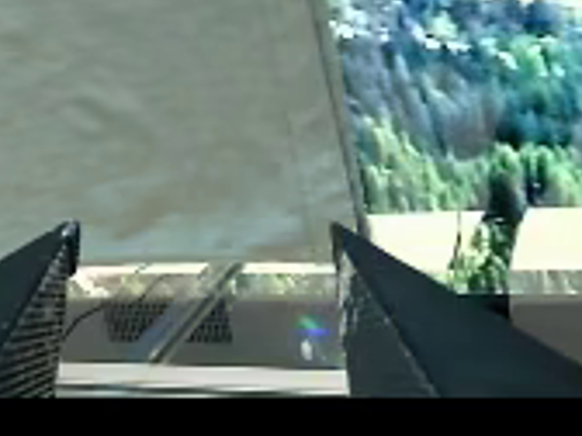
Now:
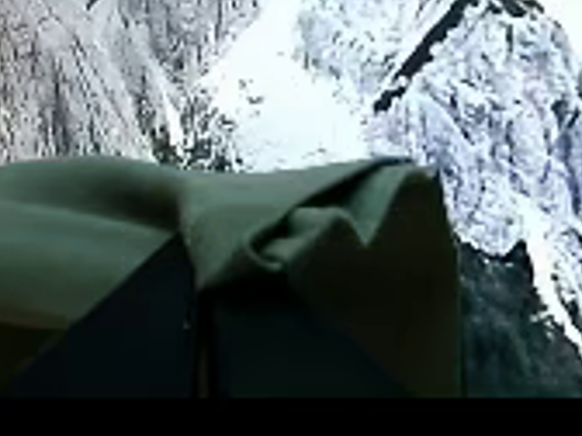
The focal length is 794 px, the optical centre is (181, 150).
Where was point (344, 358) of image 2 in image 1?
on the gripper
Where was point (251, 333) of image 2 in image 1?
on the gripper
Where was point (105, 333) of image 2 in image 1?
on the gripper
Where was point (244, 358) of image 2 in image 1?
on the gripper
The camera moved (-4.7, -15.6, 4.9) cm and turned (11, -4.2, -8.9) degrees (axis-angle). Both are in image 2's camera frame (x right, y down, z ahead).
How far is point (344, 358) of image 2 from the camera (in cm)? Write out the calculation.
In image 1: it moves with the camera, so can't triangulate
Estimated depth ≈ 10.7 cm
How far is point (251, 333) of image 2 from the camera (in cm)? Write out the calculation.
In image 1: it moves with the camera, so can't triangulate
Estimated depth ≈ 11.5 cm
